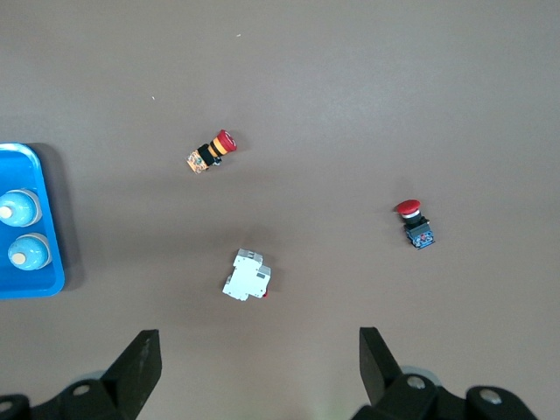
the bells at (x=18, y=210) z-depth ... 54 cm
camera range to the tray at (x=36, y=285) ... 60 cm
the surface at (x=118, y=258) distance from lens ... 60 cm
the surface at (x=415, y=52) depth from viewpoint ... 52 cm
